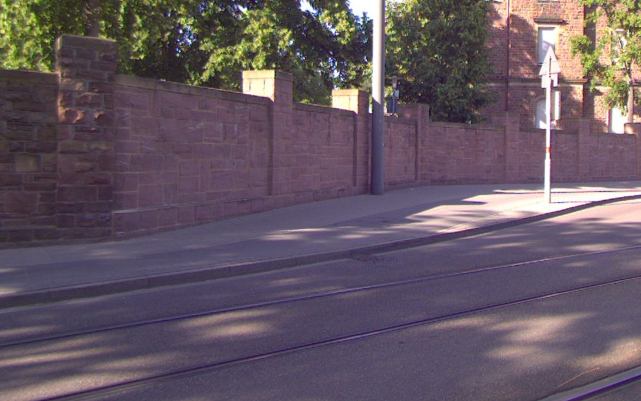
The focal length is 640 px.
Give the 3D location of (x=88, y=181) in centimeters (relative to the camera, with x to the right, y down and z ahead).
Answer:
(-323, -27, 931)

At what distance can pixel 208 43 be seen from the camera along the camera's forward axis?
108 feet

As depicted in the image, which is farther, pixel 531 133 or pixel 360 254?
pixel 531 133

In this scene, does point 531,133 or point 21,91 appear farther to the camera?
point 531,133

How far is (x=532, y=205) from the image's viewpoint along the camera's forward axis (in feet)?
48.6

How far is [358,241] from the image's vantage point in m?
9.48

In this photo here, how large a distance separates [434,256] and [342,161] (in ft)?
25.2

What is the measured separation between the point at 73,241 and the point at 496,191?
487 inches

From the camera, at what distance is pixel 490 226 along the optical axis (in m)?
12.0

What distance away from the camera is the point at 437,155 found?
2175cm

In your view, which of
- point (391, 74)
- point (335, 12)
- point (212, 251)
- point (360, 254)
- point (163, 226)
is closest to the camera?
point (212, 251)

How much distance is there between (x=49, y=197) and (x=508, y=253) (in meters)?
6.46

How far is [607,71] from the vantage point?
37.1 m

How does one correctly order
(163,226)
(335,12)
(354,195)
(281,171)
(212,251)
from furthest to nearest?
(335,12) > (354,195) > (281,171) > (163,226) > (212,251)

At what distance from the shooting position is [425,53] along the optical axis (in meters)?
25.8

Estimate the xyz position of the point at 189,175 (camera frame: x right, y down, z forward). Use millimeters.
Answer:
(-2175, -413, 10999)

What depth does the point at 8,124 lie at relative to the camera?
29.1 feet

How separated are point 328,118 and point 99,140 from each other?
278 inches

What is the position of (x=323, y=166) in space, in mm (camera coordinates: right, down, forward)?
(89, -786, 15313)

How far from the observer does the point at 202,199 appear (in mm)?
11171

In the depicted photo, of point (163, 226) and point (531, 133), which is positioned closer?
point (163, 226)

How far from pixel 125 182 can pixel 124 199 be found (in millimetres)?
249

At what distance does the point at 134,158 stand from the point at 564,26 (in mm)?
38448
